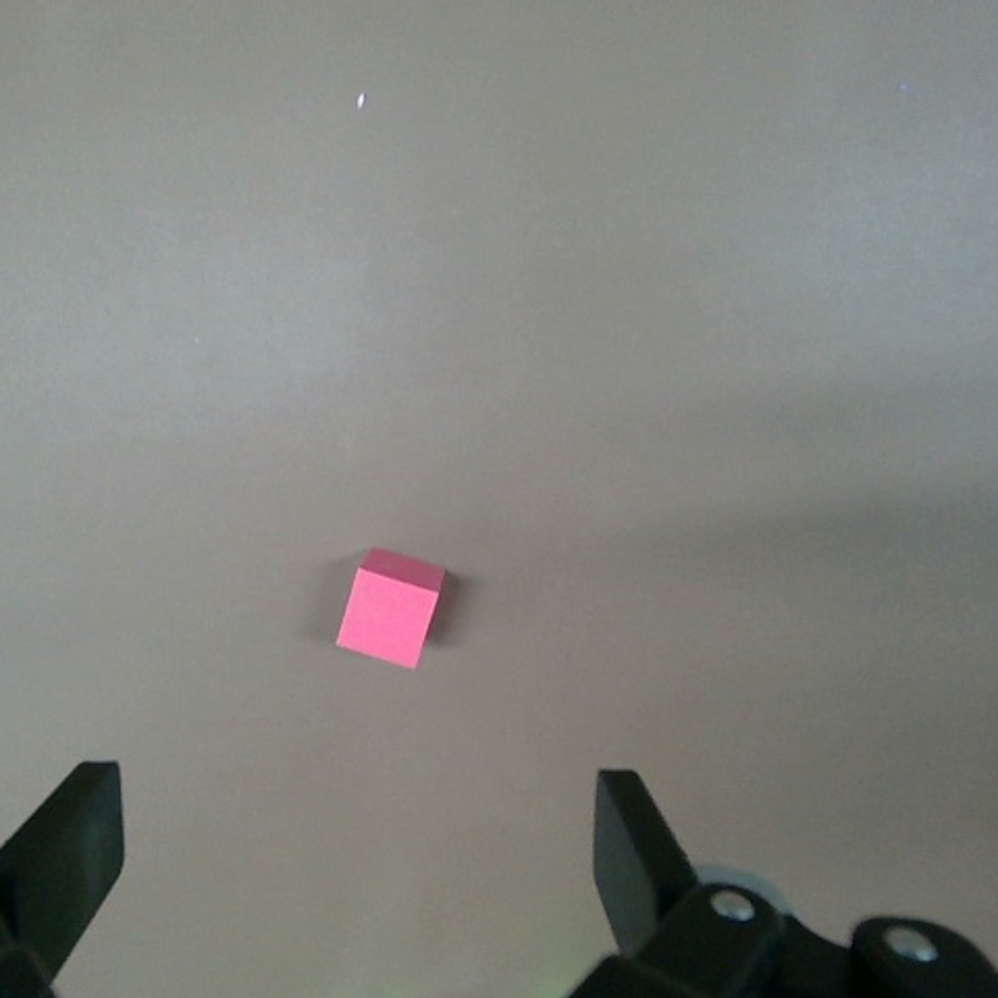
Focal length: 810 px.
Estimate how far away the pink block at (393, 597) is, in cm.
58.8
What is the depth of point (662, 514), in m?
0.593
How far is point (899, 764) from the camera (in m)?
0.608
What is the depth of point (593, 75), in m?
0.543
